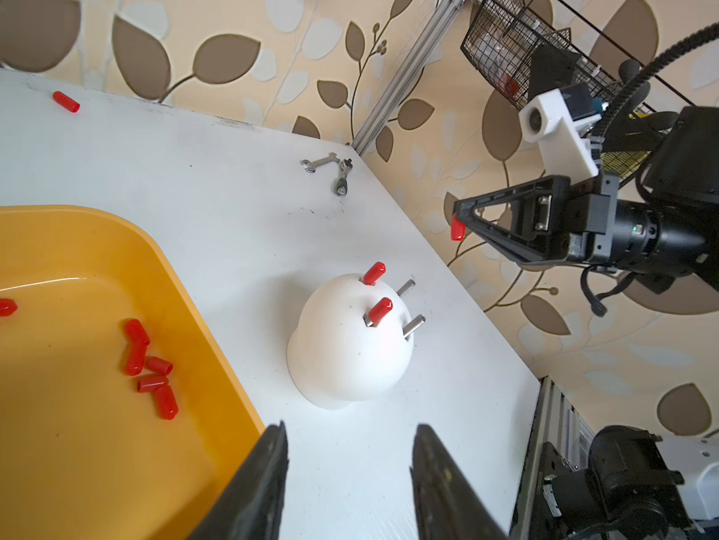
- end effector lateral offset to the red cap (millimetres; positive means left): -101
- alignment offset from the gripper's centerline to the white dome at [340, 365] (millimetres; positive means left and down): (+9, +94)
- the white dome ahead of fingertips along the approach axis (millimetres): 129
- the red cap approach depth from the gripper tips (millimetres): 203
